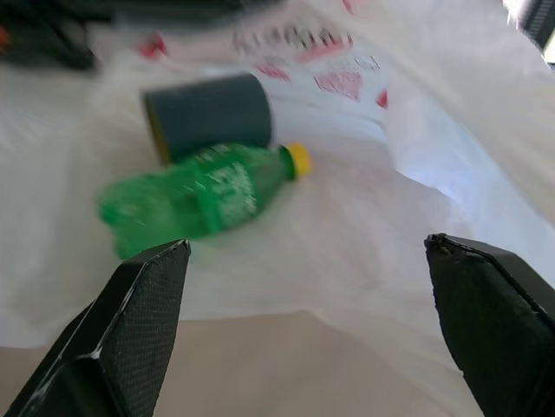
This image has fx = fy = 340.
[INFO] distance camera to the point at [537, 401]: 6.1 cm
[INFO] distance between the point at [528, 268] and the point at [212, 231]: 15.6 cm
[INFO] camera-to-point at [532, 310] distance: 6.2 cm
